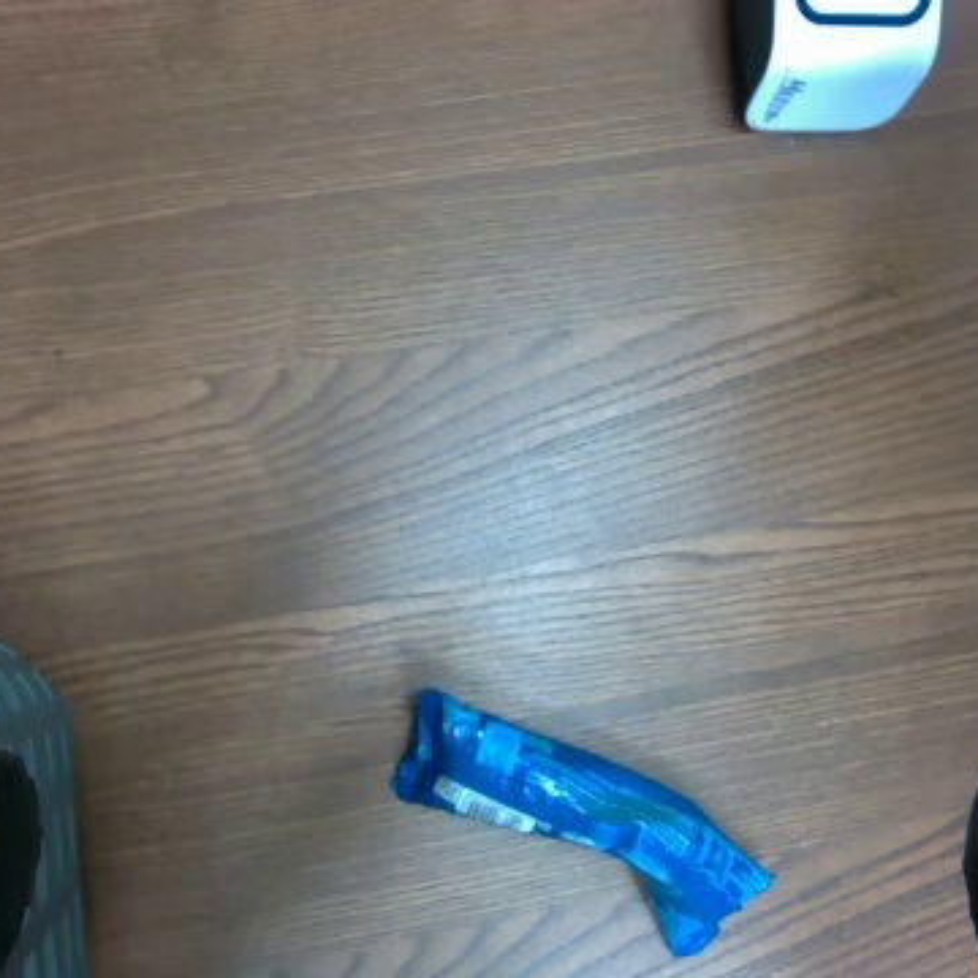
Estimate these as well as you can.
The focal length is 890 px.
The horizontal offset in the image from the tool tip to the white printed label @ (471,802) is 0.9 cm to the left.
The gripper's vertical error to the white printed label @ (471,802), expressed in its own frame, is 23.2 cm down.
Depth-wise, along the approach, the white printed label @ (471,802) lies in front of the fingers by 22.7 cm.
